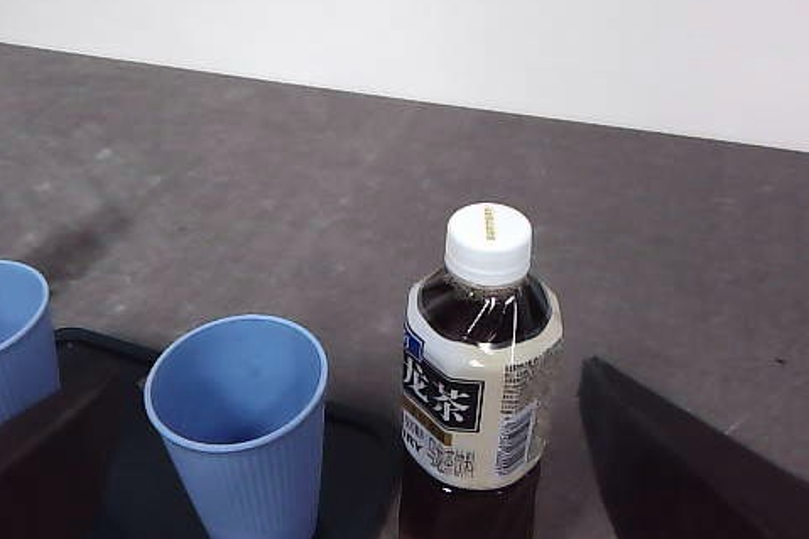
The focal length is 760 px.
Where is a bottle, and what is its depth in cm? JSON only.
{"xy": [483, 320], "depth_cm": 27.6}
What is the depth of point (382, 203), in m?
0.649
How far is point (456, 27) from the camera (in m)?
0.743
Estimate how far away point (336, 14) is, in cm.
78.0
